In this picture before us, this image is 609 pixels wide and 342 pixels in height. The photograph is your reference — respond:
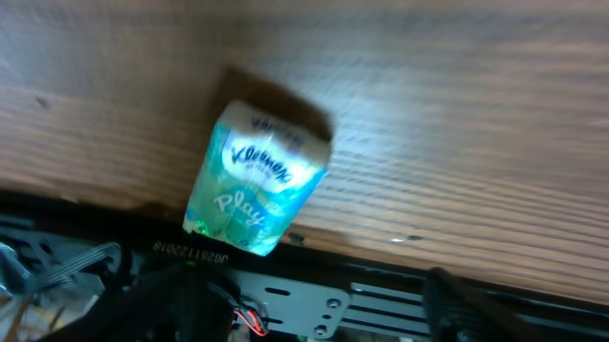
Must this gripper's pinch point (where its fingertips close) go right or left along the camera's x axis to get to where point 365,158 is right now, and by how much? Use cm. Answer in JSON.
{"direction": "right", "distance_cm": 3.2}

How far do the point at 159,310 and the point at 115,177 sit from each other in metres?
0.137

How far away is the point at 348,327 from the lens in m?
0.228

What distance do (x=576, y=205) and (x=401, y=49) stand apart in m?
0.128

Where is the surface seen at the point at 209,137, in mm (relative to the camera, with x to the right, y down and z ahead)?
(-49, -18, 159)

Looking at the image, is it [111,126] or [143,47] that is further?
[111,126]

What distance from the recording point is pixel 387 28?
11.7 cm

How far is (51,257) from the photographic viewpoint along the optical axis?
0.203 meters

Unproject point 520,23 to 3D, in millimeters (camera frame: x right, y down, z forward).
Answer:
(78, -54, 111)

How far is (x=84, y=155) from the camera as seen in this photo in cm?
17.8

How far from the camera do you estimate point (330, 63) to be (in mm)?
128

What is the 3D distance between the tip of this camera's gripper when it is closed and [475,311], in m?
0.047

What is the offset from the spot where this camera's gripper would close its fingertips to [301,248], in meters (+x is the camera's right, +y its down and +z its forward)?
(-0.002, 0.018, 0.112)

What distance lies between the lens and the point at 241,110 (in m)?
0.135

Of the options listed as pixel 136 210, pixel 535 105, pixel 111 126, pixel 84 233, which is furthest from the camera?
pixel 136 210

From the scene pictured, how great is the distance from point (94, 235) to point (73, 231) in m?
0.013

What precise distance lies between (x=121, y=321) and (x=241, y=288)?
0.143m

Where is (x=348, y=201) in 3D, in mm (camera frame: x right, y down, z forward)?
(25, 17, 177)

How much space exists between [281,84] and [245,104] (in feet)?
0.063

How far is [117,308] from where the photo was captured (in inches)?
2.57

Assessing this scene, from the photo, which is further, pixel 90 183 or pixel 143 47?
pixel 90 183

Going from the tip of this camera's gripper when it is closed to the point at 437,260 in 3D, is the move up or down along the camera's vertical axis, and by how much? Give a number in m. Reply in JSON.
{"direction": "down", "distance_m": 0.025}

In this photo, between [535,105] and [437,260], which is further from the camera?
[437,260]

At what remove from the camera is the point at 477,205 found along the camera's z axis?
168 millimetres

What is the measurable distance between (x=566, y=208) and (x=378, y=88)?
0.123 meters

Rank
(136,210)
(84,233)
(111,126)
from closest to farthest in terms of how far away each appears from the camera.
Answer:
(111,126), (84,233), (136,210)

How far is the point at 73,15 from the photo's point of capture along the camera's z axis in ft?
0.417
